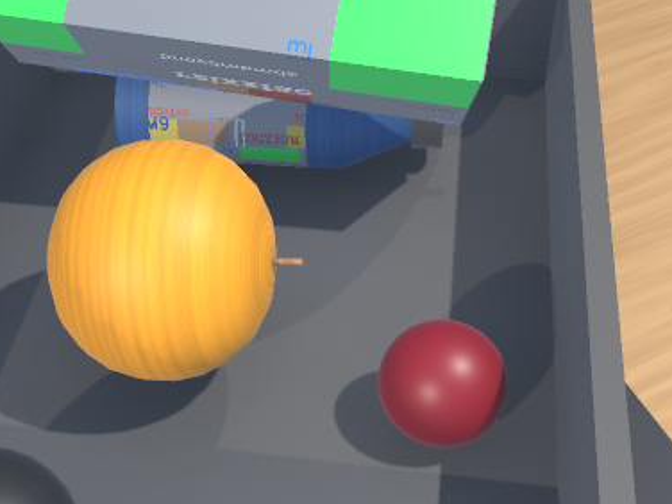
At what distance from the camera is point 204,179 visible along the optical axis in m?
0.363

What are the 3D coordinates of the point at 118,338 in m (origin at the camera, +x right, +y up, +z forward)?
(-0.069, -0.028, 0.358)

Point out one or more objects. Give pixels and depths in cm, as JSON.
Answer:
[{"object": "ball", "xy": [442, 383], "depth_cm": 37.0}]

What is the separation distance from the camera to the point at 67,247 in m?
0.359

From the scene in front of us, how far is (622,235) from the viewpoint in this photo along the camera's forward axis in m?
0.484

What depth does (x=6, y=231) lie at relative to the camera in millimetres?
480

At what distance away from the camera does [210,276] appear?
1.163ft

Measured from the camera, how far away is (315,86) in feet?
1.456

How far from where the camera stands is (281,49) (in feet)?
1.330

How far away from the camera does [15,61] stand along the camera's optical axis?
51.8 centimetres
